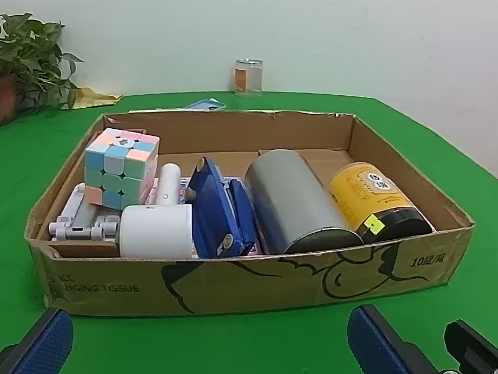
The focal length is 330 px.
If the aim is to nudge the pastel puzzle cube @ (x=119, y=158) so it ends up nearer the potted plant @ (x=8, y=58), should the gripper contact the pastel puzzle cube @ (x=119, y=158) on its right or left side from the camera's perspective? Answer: Right.
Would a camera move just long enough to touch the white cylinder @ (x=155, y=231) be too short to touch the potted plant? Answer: Yes.
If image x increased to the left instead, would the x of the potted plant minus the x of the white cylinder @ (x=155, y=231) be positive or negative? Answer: Positive.
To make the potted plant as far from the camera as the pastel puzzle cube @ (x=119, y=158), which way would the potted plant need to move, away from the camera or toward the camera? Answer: Toward the camera.
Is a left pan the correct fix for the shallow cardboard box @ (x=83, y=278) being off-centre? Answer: Yes.
